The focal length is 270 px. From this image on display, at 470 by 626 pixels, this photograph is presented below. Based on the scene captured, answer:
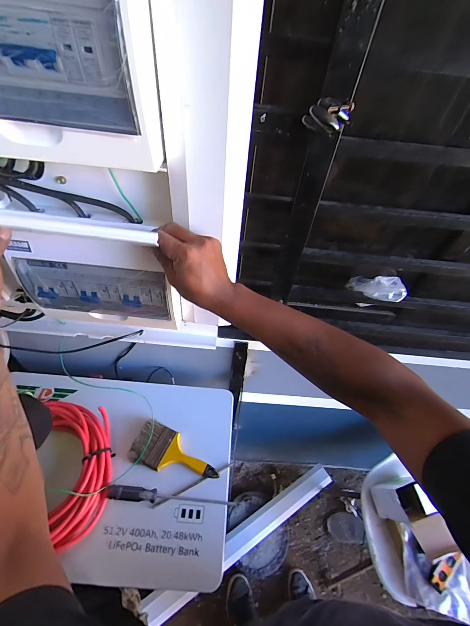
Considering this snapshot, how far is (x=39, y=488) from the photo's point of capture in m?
0.30

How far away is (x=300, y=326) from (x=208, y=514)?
0.50m

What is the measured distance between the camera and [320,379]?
357 mm

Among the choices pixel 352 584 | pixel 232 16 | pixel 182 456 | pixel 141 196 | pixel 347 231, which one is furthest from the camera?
pixel 352 584

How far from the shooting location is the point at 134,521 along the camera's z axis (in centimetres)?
57.2

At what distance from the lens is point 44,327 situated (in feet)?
2.10

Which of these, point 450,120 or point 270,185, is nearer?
point 450,120

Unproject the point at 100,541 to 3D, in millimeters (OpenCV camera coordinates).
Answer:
(-268, 458, 548)

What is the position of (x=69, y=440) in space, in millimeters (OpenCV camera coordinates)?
(-414, 319, 685)

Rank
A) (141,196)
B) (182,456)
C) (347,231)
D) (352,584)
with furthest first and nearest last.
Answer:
(352,584), (182,456), (347,231), (141,196)

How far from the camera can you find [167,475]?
623 mm

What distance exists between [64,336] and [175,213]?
0.44m

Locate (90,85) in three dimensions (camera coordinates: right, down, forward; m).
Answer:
(-0.137, -0.216, 0.261)

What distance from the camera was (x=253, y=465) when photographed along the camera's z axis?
4.578ft

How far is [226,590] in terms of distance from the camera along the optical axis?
1.09 m

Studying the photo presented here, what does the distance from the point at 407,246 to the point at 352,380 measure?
1.299 feet

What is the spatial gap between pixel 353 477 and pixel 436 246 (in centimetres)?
127.0

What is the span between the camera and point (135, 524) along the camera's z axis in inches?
22.40

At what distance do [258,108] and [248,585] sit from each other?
1555 millimetres

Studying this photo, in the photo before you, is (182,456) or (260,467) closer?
(182,456)

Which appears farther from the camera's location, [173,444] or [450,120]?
[173,444]

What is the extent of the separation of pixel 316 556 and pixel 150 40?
168.2 centimetres

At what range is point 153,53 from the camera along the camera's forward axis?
10.71 inches
